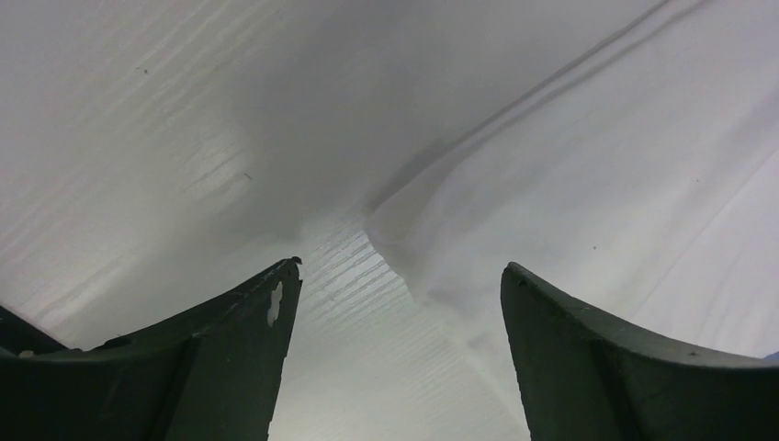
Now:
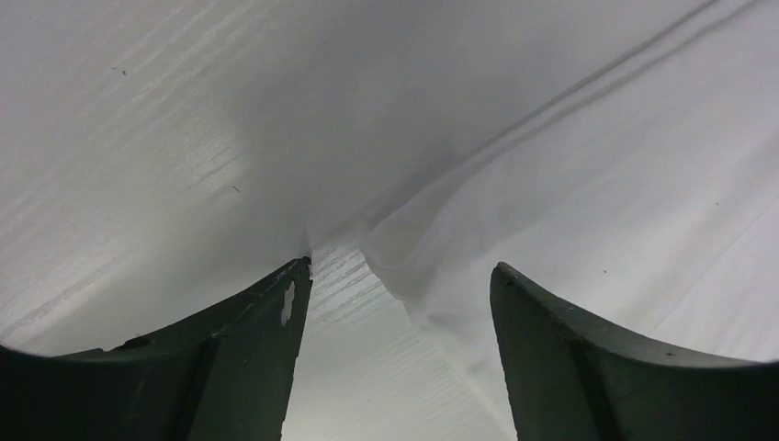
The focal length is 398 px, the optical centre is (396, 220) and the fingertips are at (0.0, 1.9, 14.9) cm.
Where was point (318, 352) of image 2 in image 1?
[326, 330]
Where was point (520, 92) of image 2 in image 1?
[504, 82]
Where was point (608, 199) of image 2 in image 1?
[594, 178]
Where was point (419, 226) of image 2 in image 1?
[417, 206]
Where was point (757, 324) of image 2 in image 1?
[745, 294]
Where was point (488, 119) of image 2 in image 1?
[478, 105]
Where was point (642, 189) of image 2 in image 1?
[626, 167]
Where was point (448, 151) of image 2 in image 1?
[442, 136]
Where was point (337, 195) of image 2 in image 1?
[340, 180]
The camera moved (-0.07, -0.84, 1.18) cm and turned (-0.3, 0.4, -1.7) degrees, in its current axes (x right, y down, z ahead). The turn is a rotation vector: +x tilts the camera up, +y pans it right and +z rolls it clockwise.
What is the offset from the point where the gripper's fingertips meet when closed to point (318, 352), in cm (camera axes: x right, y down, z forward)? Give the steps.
In image 1: (326, 330)
Lens distortion: small
With the camera's turn undone = (326, 330) rotated by (0.3, -0.4, 1.7) degrees = (320, 326)
Disparity in y = 326 - 352 = -26 px
Pixels from centre = 326 - 220 = 106 px
Depth = (focal length · move down - pixels from centre · move ahead) / disparity = (398 · (-0.84) - 106 · 1.18) / (-26) = (-334.32 - 125.08) / (-26) = -459.4 / (-26) = 17.7 cm
Right of the camera = (x - centre x) · depth / focal length = (318 - 396) · 17.7 / 398 = -3.5 cm
Down from the camera = (y - centre y) · depth / focal length = (352 - 220) · 17.7 / 398 = 5.9 cm
From the fingertips = (right, down, depth) - fingertips = (-3.5, 5.9, 17.7) - (0.0, 1.9, 14.9) = (-3.5, 4.0, 2.8) cm
Between the fingers? no
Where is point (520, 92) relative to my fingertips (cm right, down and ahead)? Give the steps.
In image 1: (504, 82)
Lens distortion: small, but there's too little parallax to triangulate reliably
Depth ≈ 13.7 cm
Right of the camera = (x - centre x) · depth / focal length = (520 - 396) · 13.7 / 398 = 4.3 cm
Down from the camera = (y - centre y) · depth / focal length = (92 - 220) · 13.7 / 398 = -4.4 cm
From the fingertips = (right, down, depth) - fingertips = (4.3, -4.4, 13.7) - (0.0, 1.9, 14.9) = (4.3, -6.3, -1.2) cm
Between the fingers? no
